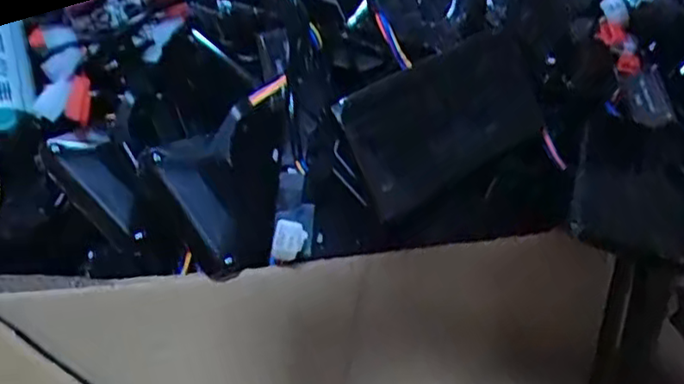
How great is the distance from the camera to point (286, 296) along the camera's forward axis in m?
0.440

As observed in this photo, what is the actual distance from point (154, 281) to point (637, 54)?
0.450 metres

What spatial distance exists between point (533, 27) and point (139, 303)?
0.355 meters

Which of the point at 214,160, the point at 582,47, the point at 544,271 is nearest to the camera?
the point at 214,160

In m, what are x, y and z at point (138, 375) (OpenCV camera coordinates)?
(-0.134, 0.121, 0.446)

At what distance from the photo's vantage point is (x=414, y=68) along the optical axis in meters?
0.484

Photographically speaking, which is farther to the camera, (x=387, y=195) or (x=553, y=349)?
(x=553, y=349)

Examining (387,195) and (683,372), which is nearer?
(387,195)

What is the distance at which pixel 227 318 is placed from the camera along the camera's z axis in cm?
43.6

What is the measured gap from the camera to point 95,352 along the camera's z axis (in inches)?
16.98

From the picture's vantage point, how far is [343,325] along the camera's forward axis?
18.19 inches

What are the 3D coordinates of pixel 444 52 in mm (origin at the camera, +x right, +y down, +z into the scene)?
(74, -102, 496)

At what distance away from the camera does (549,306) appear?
0.504 m

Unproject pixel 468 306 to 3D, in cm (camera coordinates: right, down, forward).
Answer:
(9.0, 8.2, 48.5)

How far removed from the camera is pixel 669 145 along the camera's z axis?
559mm

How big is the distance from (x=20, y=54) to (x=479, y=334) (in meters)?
0.420

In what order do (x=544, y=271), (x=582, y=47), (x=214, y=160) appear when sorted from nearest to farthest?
(x=214, y=160)
(x=544, y=271)
(x=582, y=47)

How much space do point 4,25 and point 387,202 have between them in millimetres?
348

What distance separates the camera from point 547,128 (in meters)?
0.517

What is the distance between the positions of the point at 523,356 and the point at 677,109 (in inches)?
10.03

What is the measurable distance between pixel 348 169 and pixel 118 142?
170mm

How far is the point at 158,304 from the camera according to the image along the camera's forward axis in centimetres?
42.3

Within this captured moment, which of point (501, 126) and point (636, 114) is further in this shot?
point (636, 114)
